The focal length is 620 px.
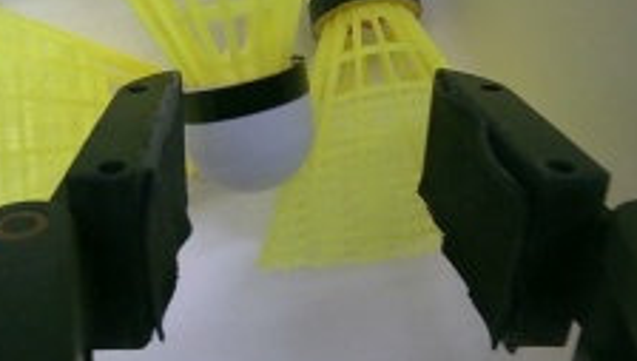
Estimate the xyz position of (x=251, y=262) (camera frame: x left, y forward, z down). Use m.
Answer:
(0.018, 0.168, 0.022)

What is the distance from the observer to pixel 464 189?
0.10m

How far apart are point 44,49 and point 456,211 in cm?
8.2

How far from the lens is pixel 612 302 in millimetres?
76

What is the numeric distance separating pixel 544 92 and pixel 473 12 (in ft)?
0.10

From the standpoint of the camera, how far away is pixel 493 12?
174 mm

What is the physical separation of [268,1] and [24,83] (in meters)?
0.05

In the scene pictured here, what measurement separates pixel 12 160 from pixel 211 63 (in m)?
0.04

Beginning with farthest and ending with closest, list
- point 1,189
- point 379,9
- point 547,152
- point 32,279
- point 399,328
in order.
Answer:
point 399,328, point 379,9, point 1,189, point 547,152, point 32,279

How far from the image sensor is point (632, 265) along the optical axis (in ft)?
0.23

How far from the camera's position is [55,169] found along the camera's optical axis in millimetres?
104

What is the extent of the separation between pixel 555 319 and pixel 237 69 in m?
0.07

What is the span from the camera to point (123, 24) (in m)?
0.15

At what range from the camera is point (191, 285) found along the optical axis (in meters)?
0.17

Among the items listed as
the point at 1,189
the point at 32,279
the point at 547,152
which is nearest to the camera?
the point at 32,279

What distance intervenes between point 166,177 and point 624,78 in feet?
0.48

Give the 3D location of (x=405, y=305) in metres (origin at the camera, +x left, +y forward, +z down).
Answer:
(-0.024, 0.176, 0.034)

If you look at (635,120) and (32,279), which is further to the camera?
(635,120)

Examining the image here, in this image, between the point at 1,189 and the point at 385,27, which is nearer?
the point at 1,189

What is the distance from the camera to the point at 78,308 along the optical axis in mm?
63

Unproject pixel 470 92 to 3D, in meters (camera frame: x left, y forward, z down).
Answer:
(-0.024, 0.101, -0.014)

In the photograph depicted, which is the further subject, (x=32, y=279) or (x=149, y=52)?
(x=149, y=52)

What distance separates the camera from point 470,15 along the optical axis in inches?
6.81
